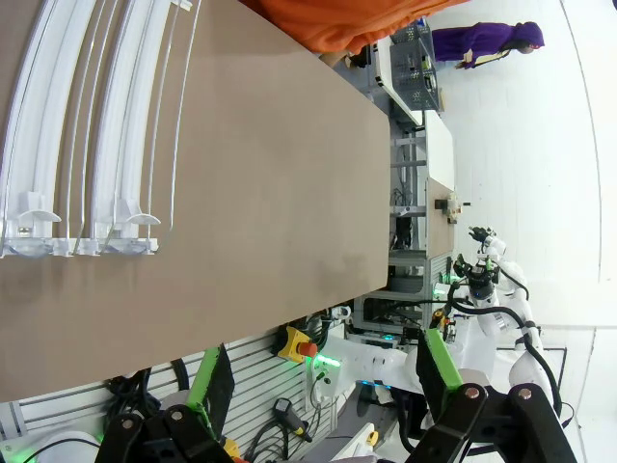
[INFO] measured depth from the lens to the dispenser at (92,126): 33 centimetres
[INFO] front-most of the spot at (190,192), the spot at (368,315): the spot at (190,192)
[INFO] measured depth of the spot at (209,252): 51 centimetres
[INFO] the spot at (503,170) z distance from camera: 364 centimetres
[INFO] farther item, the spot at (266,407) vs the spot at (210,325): the spot at (266,407)
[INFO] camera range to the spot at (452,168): 366 centimetres
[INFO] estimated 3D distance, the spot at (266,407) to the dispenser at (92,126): 78 centimetres
